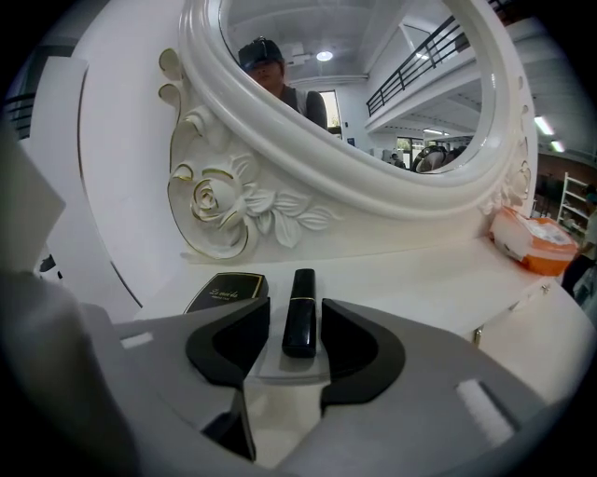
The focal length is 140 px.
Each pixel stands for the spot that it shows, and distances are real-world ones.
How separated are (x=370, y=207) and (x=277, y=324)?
0.136 m

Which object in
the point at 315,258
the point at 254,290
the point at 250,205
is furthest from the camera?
the point at 315,258

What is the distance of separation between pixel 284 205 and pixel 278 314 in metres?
0.107

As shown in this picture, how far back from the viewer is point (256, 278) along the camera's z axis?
13.4cm

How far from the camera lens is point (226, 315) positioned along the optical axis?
0.211ft

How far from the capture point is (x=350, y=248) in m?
0.168

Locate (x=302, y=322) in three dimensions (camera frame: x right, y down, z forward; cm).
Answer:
(0.4, 6.9, 9.8)

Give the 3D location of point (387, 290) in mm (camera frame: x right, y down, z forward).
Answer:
(86, 54, 117)

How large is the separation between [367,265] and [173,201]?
0.260 metres

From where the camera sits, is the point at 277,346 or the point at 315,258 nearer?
the point at 277,346

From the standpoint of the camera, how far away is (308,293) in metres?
0.116

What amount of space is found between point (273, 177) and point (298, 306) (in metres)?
0.125

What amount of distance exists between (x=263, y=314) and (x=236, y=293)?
0.128 feet

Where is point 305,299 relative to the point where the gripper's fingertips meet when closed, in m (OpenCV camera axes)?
(0.013, 0.002, 0.006)

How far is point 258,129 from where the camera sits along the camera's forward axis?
106 millimetres

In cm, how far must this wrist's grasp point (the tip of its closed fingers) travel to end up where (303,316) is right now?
1.7

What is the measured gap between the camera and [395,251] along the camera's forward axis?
0.164 m

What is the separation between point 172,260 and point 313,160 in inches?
11.91

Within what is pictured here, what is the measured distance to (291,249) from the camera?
17.3cm

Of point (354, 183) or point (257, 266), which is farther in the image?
point (257, 266)

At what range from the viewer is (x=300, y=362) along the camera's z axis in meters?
0.074

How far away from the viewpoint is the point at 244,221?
0.155 m

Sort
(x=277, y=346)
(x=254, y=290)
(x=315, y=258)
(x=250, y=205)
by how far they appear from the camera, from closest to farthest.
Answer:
(x=277, y=346), (x=254, y=290), (x=250, y=205), (x=315, y=258)

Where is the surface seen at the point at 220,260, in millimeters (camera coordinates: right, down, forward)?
(-109, 37, 183)

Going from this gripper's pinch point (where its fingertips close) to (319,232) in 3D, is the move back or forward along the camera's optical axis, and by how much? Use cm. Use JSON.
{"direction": "forward", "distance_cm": 5.5}

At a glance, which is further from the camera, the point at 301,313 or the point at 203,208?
the point at 203,208

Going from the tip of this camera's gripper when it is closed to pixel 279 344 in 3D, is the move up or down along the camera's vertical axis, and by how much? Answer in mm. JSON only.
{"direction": "down", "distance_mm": 29}
